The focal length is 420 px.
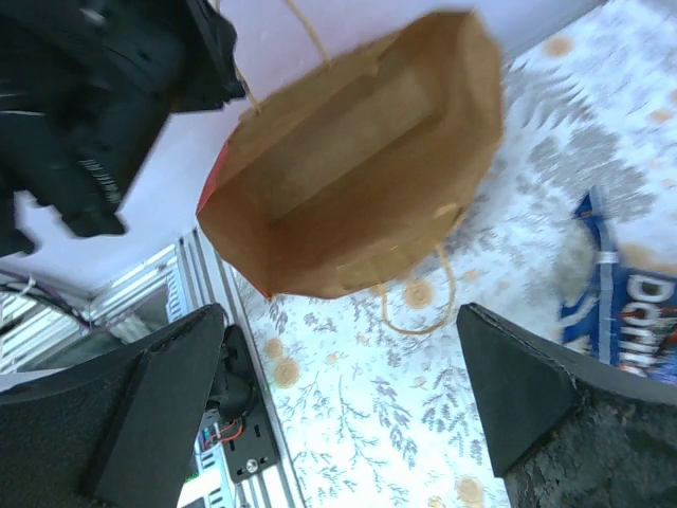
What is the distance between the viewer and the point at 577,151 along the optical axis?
518mm

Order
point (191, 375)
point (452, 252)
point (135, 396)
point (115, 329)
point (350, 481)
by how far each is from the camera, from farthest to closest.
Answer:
1. point (115, 329)
2. point (452, 252)
3. point (350, 481)
4. point (191, 375)
5. point (135, 396)

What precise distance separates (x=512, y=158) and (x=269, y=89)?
33.8 centimetres

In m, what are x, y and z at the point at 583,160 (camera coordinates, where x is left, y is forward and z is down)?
(-0.301, 0.511, -0.123)

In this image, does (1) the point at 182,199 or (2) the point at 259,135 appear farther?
(1) the point at 182,199

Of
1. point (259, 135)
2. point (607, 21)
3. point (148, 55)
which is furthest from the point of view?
point (607, 21)

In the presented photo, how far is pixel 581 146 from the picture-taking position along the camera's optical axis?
1.701 feet

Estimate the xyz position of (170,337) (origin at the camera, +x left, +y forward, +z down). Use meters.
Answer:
(0.044, 0.106, 0.020)

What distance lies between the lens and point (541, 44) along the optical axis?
1.961 feet

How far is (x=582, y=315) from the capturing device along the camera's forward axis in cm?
42.4

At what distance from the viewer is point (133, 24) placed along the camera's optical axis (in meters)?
0.21

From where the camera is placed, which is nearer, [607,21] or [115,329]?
[607,21]

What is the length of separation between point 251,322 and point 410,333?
234 mm

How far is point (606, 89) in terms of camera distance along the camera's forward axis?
0.54 meters

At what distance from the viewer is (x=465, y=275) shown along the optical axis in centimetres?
51.1

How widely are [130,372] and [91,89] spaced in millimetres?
147

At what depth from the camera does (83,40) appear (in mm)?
156

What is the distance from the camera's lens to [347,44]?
544mm

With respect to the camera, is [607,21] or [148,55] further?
[607,21]

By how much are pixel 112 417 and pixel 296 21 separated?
524 millimetres

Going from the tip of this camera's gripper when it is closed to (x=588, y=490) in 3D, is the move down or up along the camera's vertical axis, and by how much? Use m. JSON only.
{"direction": "down", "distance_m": 0.023}

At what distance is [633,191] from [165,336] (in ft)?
1.78

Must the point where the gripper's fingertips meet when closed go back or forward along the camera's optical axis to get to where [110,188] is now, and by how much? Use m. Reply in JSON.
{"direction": "forward", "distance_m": 0.040}

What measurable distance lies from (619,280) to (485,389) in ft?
1.23

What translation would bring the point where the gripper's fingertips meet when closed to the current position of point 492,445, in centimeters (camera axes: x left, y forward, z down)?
(-4.3, -3.4, 3.4)

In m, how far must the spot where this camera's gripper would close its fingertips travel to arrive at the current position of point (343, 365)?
0.39

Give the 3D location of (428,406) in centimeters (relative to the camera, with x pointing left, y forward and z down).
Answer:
(-9.9, 47.0, 16.9)
